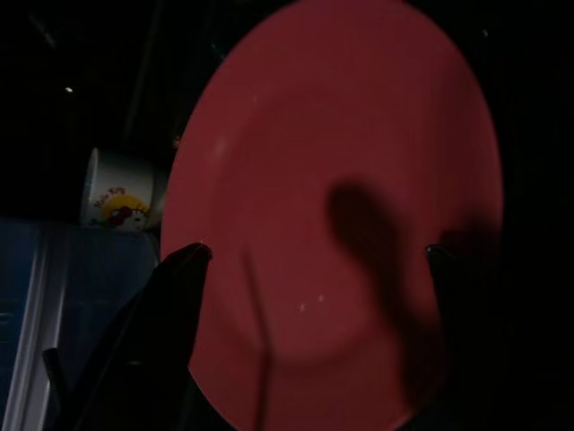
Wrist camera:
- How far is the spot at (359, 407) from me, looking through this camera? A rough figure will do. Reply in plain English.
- The spot at (359, 407) has a depth from the camera of 5 inches.
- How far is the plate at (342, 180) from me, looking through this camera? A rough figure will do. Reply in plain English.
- The plate at (342, 180) has a depth from the camera of 6 inches.
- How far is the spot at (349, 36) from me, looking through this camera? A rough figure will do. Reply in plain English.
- The spot at (349, 36) has a depth from the camera of 6 inches.
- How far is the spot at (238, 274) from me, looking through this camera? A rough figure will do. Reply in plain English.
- The spot at (238, 274) has a depth from the camera of 8 inches.
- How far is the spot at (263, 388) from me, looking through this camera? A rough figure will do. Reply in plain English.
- The spot at (263, 388) has a depth from the camera of 7 inches.
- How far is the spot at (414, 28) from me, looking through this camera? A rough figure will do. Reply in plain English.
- The spot at (414, 28) has a depth from the camera of 5 inches.
